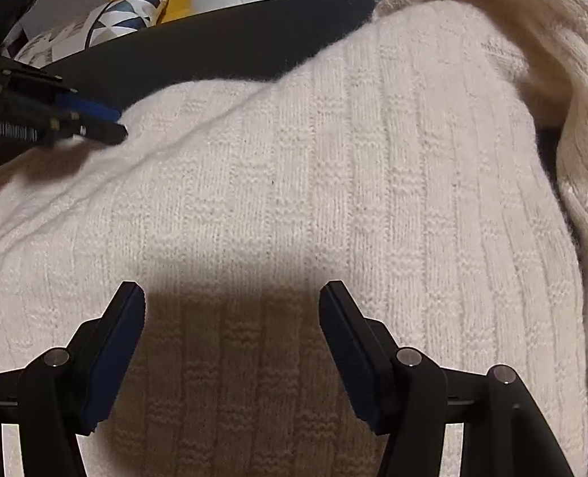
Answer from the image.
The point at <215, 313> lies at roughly 5.5 inches from the camera.
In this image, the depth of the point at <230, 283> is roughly 5.6 inches.
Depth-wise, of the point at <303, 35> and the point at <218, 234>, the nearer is the point at <218, 234>.
